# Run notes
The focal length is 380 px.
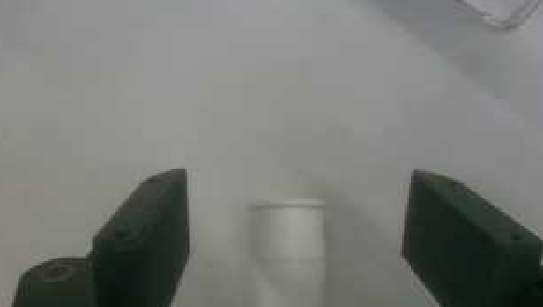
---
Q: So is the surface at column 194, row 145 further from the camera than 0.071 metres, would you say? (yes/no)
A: Yes
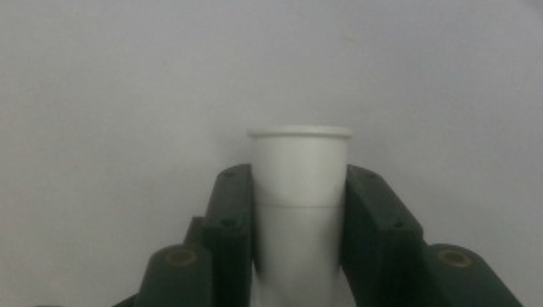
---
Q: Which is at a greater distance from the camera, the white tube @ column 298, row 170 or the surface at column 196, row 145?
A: The surface at column 196, row 145
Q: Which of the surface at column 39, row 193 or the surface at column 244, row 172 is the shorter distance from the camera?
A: The surface at column 244, row 172
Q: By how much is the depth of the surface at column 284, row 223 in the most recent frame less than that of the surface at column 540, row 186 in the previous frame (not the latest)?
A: 0.063 metres
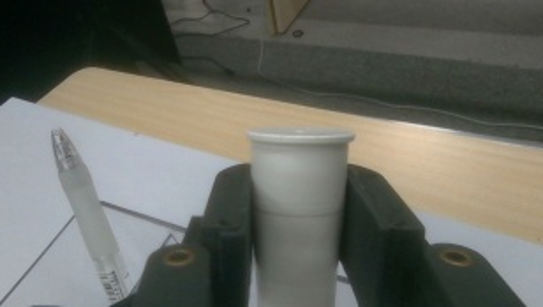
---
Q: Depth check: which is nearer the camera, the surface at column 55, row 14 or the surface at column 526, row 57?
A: The surface at column 55, row 14
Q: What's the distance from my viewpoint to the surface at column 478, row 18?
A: About 1.602 metres
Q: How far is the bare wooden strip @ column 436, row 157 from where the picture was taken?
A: About 0.306 metres
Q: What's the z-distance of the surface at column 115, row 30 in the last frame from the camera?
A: About 1.347 metres
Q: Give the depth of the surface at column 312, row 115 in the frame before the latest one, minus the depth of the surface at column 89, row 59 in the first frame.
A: -0.045 metres
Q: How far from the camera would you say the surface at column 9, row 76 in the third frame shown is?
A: About 1.019 metres
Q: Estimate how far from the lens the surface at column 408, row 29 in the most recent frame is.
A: About 1.617 metres
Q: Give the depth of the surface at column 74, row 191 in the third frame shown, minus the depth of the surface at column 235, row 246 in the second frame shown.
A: 0.083 metres
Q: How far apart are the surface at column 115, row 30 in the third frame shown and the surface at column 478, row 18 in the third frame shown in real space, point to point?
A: About 1.422 metres
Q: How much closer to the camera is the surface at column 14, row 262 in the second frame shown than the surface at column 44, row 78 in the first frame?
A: 0.048 metres
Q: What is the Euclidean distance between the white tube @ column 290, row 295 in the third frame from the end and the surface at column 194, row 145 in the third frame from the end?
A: About 0.071 metres
